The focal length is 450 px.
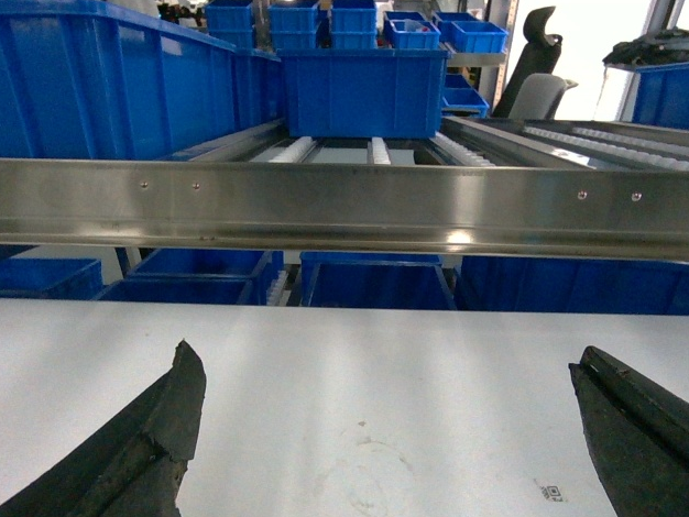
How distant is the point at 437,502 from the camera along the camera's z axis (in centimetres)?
33.4

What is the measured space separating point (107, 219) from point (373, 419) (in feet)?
1.191

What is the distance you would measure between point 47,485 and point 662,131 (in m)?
1.263

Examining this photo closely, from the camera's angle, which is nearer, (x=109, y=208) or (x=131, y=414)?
(x=131, y=414)

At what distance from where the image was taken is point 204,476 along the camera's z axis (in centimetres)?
35.2

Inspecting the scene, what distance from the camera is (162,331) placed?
524mm

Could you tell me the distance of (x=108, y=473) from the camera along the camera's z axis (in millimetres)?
72

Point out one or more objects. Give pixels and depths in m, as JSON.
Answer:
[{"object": "white table", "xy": [353, 360], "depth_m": 0.479}]

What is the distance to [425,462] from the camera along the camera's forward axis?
14.34 inches

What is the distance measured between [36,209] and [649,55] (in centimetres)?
242.1

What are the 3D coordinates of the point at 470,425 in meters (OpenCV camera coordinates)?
(0.114, 0.152, 0.400)

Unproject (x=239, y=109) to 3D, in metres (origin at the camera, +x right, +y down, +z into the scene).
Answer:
(-0.207, -0.293, 0.888)

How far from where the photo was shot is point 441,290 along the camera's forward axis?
1.078m

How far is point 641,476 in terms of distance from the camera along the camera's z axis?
7.6 centimetres

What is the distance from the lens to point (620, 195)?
479mm

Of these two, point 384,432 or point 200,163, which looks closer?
point 384,432

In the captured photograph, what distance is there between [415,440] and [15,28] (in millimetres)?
550

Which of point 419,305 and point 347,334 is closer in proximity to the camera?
point 347,334
